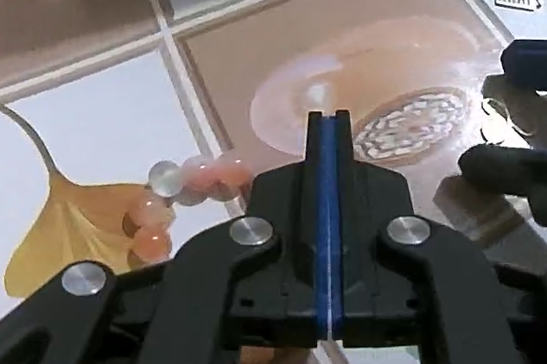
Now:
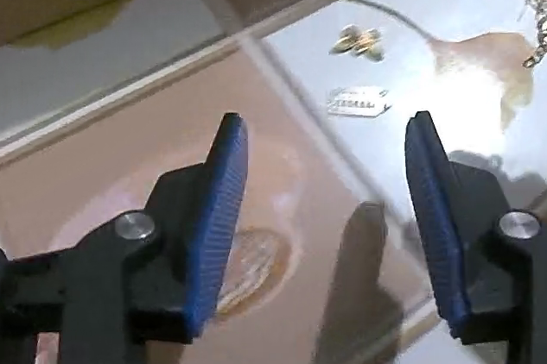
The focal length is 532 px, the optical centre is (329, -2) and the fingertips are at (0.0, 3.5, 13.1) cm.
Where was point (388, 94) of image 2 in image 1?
out of view
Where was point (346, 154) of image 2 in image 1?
[511, 36]
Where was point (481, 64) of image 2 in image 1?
out of view
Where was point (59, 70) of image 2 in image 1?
out of view
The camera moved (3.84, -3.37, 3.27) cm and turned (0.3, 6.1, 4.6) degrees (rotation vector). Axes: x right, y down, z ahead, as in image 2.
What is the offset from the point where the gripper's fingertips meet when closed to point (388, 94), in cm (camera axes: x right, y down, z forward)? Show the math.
In image 1: out of view, so can't triangulate
Estimated depth: about 15.7 cm
Right of the camera = (x - centre x) * depth / focal length = (388 - 329) * 15.7 / 532 = 1.7 cm
Down from the camera = (y - centre y) * depth / focal length = (94 - (-2)) * 15.7 / 532 = 2.8 cm
From the fingertips = (right, down, depth) - fingertips = (1.7, 2.8, 15.7) - (0.0, 3.5, 13.1) = (1.7, -0.7, 2.6) cm
Between the fingers? no
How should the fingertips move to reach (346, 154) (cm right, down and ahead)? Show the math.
In image 1: (511, 36)
Lens distortion: small
Corrected for the turn = (511, 36) rotated by (-0.3, -6.1, -4.6) degrees = (452, 26)
Shift in y = 26 - 154 = -128 px
Pixels from centre = 26 - (-2) = 28 px
Depth = (focal length * move down - pixels from centre * move ahead) / shift = (532 * (-3.37) - 28 * 3.27) / (-128) = (-1792.84 - 91.56) / (-128) = -1884.4 / (-128) = 14.7 cm
Right of the camera: about 0.5 cm
Down from the camera: about 4.5 cm
From the fingertips = (right, down, depth) - fingertips = (0.5, 4.5, 14.7) - (0.0, 3.5, 13.1) = (0.5, 1.0, 1.6) cm
Between the fingers? maybe
